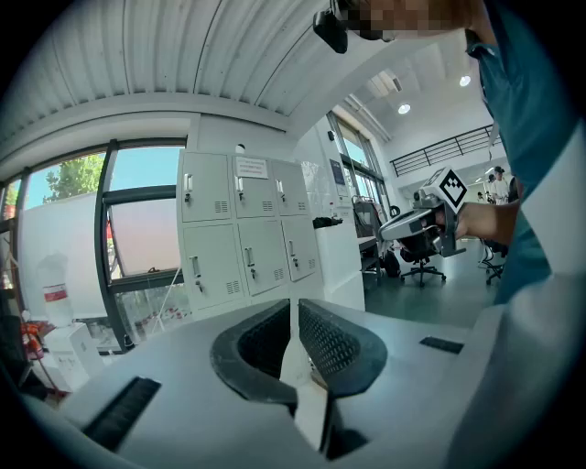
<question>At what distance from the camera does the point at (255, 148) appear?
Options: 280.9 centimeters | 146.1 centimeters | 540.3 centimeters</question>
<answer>146.1 centimeters</answer>
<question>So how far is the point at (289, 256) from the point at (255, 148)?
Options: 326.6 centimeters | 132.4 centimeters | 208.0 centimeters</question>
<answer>132.4 centimeters</answer>
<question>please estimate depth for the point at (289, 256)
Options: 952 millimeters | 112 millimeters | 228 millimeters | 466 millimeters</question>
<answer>952 millimeters</answer>
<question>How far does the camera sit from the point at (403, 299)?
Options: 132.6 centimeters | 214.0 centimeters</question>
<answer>132.6 centimeters</answer>
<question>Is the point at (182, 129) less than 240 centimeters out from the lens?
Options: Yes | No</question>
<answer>Yes</answer>
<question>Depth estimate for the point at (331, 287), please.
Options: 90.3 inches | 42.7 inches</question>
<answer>42.7 inches</answer>
